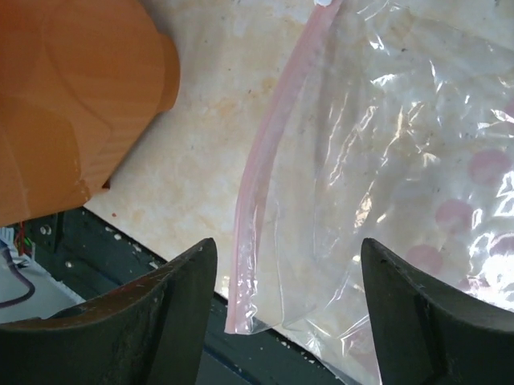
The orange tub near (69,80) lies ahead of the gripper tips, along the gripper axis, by 12.4 centimetres.
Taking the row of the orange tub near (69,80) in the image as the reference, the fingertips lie below it.
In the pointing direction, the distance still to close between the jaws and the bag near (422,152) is 10.1 centimetres.
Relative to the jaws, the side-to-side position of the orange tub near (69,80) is 14.7 centimetres left.
